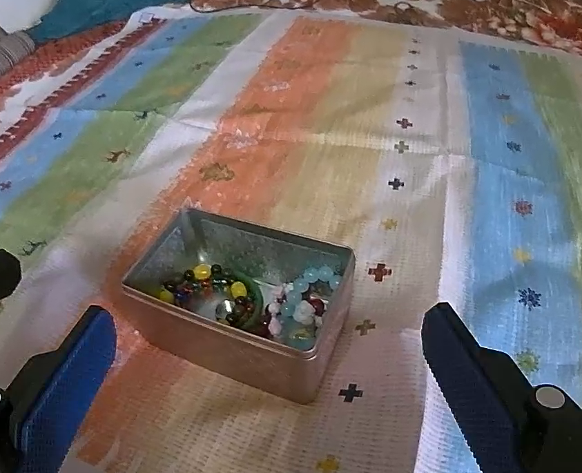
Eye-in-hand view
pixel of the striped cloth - (x=519, y=177)
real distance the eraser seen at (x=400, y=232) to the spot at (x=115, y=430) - not in frame
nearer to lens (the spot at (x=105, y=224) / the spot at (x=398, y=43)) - the spot at (x=105, y=224)
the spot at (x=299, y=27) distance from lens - 723 mm
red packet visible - no
